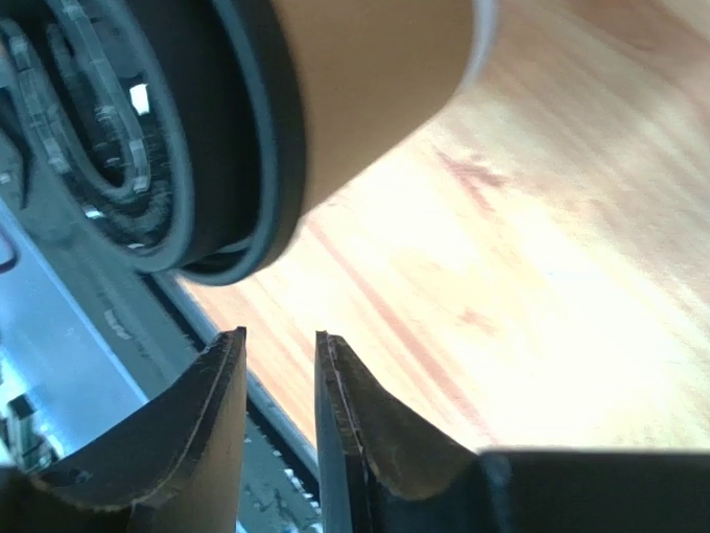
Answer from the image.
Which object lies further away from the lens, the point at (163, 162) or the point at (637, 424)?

the point at (637, 424)

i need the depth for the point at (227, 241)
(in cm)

about 13.4 cm

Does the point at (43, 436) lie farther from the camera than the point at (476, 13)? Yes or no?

yes

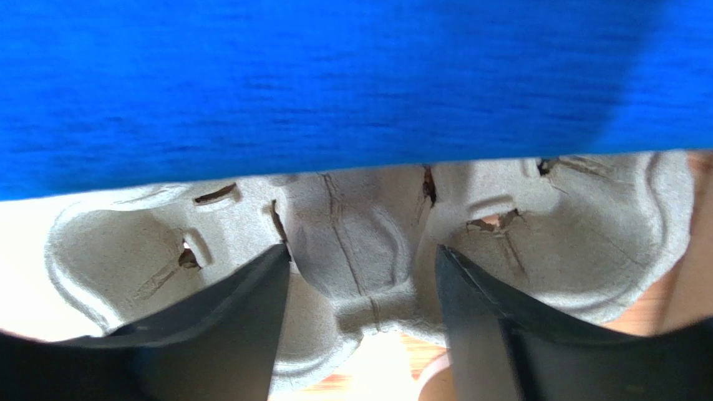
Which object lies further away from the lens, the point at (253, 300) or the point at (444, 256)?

the point at (444, 256)

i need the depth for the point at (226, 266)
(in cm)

about 18.3 cm

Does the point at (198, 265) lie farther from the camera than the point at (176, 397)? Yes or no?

yes

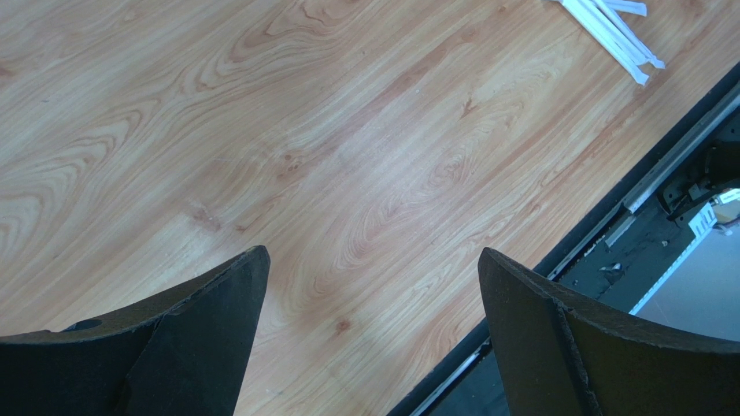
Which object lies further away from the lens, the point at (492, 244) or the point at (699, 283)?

the point at (699, 283)

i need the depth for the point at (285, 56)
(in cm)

about 33.7 cm

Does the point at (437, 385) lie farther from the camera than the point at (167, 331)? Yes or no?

yes

